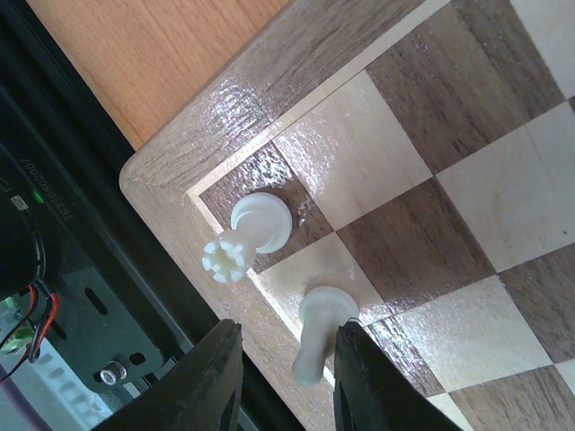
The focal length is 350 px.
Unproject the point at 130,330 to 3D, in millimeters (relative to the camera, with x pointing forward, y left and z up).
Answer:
(166, 75, -55)

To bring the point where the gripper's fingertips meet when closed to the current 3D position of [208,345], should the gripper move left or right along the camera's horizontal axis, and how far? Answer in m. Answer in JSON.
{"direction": "left", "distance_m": 0.018}

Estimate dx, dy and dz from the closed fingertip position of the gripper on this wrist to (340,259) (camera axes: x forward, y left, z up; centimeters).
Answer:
(0.6, -1.4, 2.1)

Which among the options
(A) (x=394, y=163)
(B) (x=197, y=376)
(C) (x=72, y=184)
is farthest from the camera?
(C) (x=72, y=184)

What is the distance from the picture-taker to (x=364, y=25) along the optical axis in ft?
0.259

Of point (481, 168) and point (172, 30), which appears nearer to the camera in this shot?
point (481, 168)

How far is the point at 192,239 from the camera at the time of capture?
114 mm

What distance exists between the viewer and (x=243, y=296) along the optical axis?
0.116 m

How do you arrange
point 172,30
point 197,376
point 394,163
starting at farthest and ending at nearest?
point 172,30 > point 394,163 > point 197,376

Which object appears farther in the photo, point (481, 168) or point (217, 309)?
point (217, 309)

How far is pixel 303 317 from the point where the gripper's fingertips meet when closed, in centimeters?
1.0

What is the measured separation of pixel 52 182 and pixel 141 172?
0.079m

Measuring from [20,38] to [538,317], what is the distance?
230 mm

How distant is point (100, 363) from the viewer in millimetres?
184

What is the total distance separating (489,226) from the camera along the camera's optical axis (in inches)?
3.37

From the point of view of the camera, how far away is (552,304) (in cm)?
8.8

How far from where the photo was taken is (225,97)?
0.310 feet

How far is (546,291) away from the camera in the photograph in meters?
0.087

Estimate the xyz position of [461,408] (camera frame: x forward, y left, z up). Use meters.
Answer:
(0.106, -0.053, -0.059)

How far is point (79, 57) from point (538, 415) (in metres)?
0.192

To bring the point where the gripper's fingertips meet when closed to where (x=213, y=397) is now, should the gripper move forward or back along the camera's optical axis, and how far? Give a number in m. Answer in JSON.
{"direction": "back", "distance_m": 0.019}

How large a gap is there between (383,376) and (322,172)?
0.169ft

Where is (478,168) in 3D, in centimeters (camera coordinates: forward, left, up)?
(8.2, -4.5, 1.1)

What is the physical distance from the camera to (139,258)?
0.169m

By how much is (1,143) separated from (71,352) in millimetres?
112

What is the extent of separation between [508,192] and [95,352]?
197 mm
